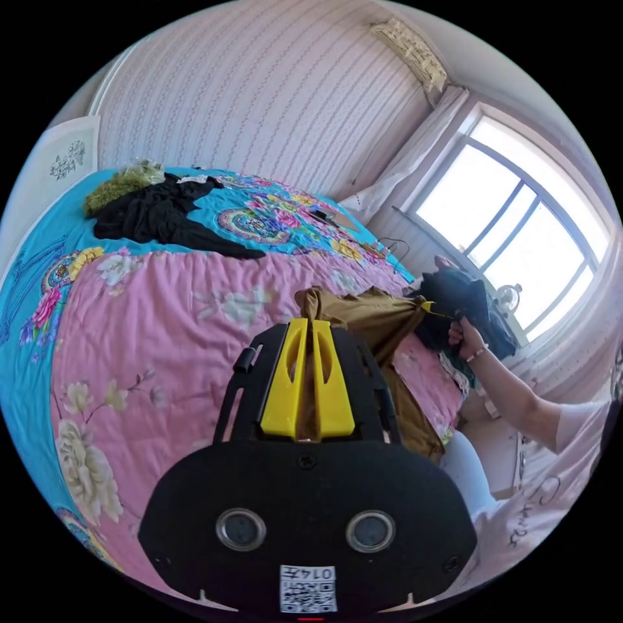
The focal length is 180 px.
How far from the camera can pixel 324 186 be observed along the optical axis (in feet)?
5.949

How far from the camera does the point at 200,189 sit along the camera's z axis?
71.8cm

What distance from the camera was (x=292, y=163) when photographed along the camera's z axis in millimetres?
1434

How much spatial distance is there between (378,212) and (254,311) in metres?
2.428

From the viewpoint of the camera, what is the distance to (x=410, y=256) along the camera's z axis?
203.0cm

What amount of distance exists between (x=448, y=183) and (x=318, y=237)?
85.29 inches

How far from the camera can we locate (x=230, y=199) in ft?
2.776

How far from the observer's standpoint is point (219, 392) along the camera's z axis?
0.987 ft

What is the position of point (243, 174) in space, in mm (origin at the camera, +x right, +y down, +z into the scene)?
(-656, -1323, 1298)

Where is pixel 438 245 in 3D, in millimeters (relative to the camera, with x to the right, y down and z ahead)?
(1455, -853, 1765)

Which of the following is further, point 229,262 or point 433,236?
point 433,236

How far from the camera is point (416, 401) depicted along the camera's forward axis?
521 mm

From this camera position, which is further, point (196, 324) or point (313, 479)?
point (196, 324)

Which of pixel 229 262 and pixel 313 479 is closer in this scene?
pixel 313 479

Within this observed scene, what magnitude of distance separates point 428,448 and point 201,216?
1.235 meters

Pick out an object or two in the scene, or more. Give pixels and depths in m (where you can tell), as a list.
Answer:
- pink quilted floral bedspread (162,337): 0.297 m
- large window (519,240)
- white curtain (415,156)

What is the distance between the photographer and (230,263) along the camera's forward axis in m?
0.532

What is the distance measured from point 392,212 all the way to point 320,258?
1914 mm
